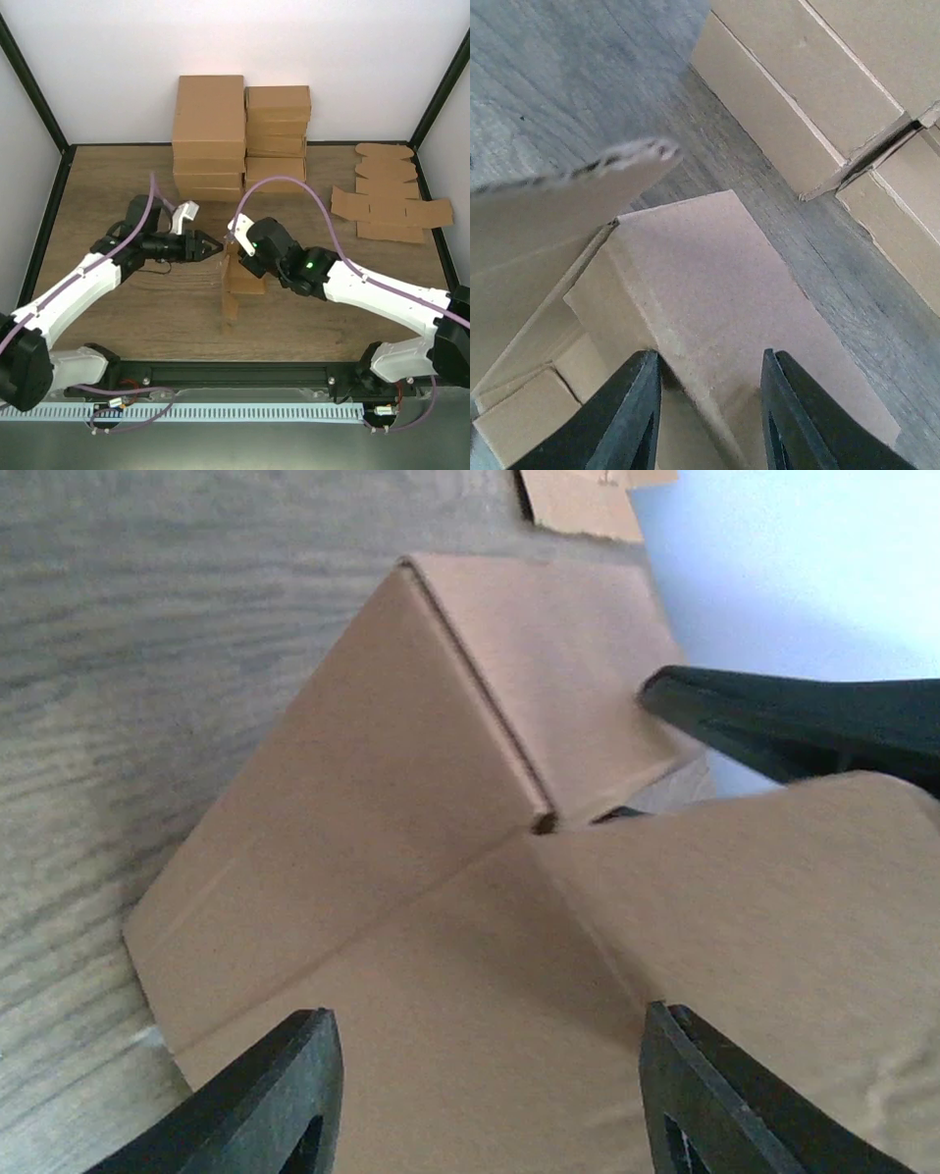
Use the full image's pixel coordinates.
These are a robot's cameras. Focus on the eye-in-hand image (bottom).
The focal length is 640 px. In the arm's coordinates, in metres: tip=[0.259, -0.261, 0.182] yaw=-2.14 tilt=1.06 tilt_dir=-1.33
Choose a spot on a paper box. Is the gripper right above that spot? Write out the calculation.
Paper box: at (386, 823)
Where the gripper would land: (72, 1010)
Offset right in the image: about 0.000 m
Offset up in the image: about 0.038 m
Image right, in the arm's axes = (cos(yaw), sin(yaw)) = (cos(-2.14), sin(-2.14)) = (-0.539, -0.842)
Image up, in the arm's axes = (-sin(yaw), cos(yaw)) = (0.842, -0.539)
Move = offset right * image right + offset up * image up = 0.000 * (-0.539, -0.842) + 0.038 * (0.842, -0.539) = (0.032, -0.020) m
Target = tip + move = (0.259, -0.261) + (0.032, -0.020) = (0.291, -0.281) m
Length of the move = sqrt(0.032^2 + (-0.020)^2) = 0.038 m
Lined up (within 0.02 m)? 0.038 >= 0.02, so no
